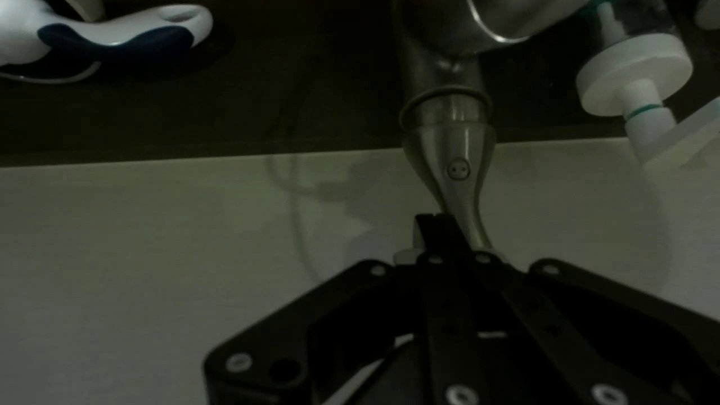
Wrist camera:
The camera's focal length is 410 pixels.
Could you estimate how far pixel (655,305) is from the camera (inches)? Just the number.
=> 4.1
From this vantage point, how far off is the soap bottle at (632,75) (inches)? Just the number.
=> 9.3
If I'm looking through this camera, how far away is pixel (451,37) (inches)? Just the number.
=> 6.9
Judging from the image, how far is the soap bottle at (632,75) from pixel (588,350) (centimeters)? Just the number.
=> 21.7
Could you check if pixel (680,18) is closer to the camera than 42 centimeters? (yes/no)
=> yes
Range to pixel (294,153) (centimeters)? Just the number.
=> 32.9
